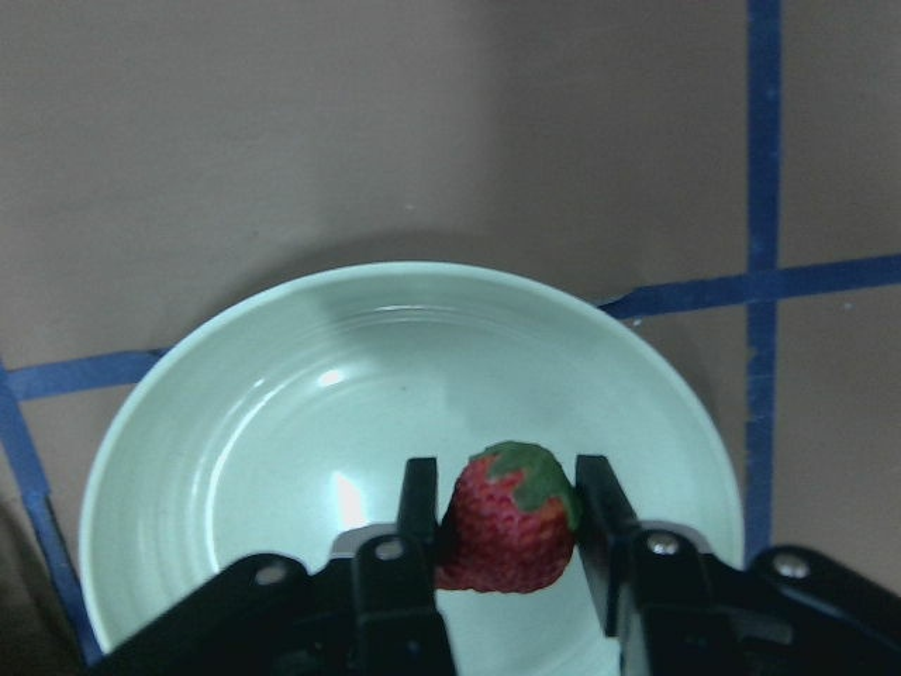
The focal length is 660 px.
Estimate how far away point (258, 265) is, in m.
0.191
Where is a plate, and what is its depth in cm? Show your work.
Location: (268, 437)
Opposite edges: (91, 476), (693, 395)
Span in the image = sqrt((693 - 91)^2 + (476 - 395)^2) = 607 px
True span: about 16.9 cm
Distance from the camera = focal length * true span / span in the image = 660 * 16.9 / 607 = 18.4 cm
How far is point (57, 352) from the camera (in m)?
0.195
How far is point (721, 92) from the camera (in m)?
0.186
